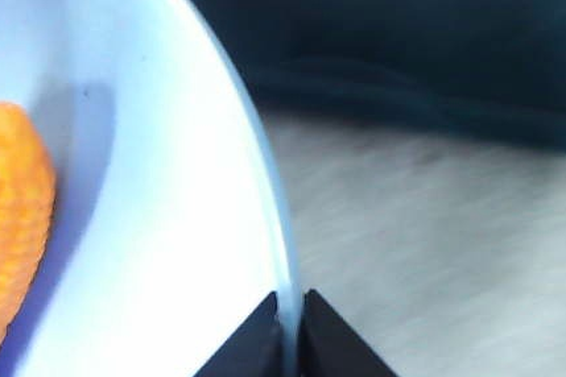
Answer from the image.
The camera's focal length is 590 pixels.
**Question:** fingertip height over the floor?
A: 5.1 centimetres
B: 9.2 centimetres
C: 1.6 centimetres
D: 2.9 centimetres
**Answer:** B

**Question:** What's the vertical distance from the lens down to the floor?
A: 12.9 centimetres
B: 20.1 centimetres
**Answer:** B

